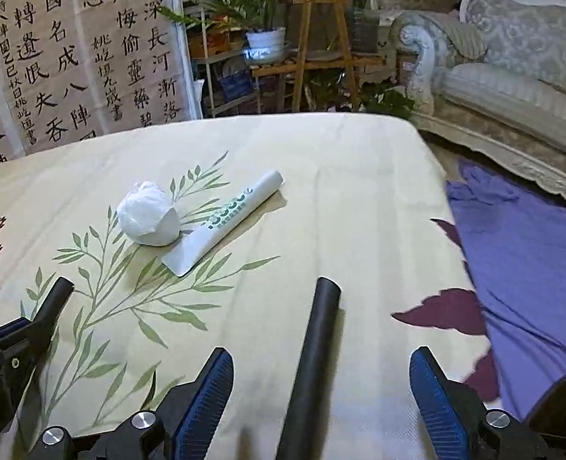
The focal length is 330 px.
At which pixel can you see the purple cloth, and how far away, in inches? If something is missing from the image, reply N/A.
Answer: (550,267), 35.1 inches
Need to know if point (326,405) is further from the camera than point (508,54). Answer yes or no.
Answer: No
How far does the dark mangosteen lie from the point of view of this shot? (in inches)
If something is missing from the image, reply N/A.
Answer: N/A
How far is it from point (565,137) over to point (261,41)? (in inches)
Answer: ~50.5 inches
